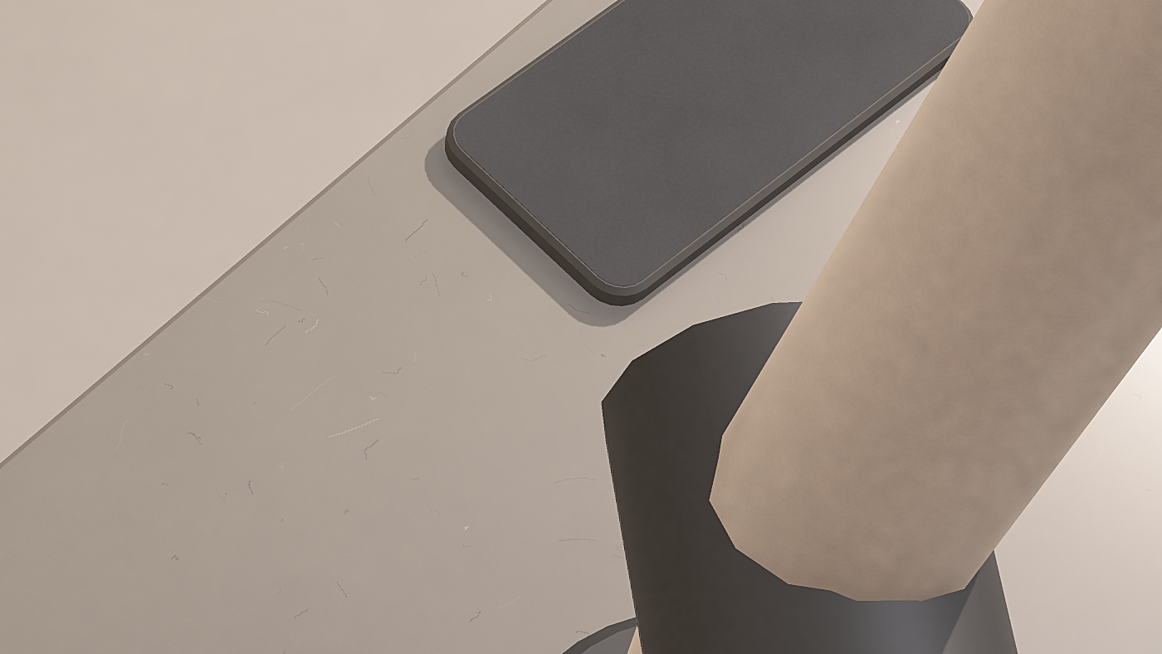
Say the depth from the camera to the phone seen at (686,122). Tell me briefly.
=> Approximately 978 mm.
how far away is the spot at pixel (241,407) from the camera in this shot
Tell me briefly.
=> Maybe 920 mm.
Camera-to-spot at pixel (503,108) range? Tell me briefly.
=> Looks like 972 mm.
